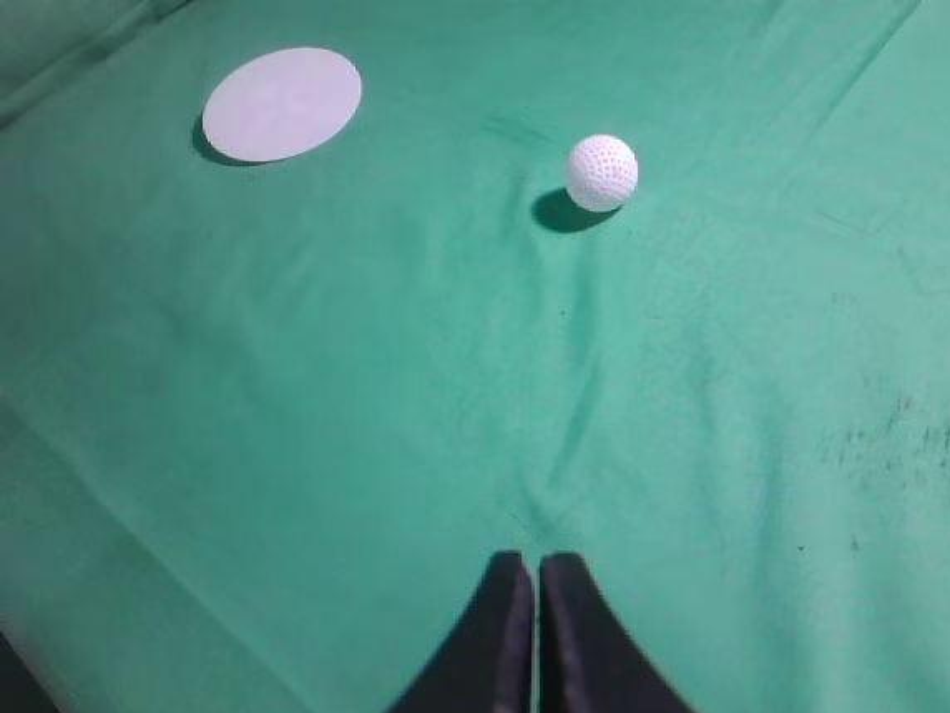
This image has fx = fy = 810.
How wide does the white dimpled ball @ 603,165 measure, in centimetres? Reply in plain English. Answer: Measured across, the white dimpled ball @ 603,165 comes to 3.7 cm.
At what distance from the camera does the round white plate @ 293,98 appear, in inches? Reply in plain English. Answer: The round white plate @ 293,98 lies at roughly 23.9 in from the camera.
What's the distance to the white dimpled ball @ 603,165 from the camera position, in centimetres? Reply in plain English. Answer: The white dimpled ball @ 603,165 lies at roughly 42.7 cm from the camera.
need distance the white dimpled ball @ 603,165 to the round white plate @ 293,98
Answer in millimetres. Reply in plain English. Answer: The actual distance between the white dimpled ball @ 603,165 and the round white plate @ 293,98 is close to 295 mm.
